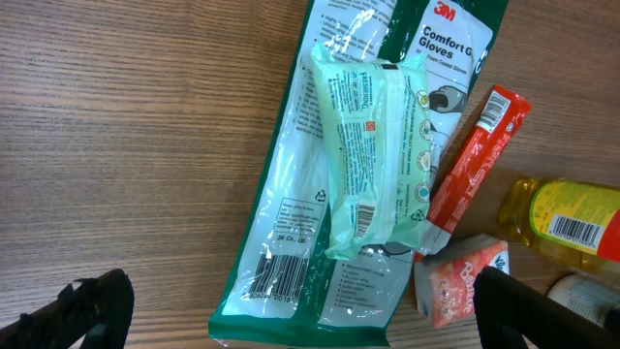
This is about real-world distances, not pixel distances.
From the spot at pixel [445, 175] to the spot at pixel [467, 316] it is eighteen centimetres.
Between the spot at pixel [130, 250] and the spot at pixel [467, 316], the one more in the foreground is the spot at pixel [467, 316].
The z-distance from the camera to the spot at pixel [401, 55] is twenty-one centimetres.
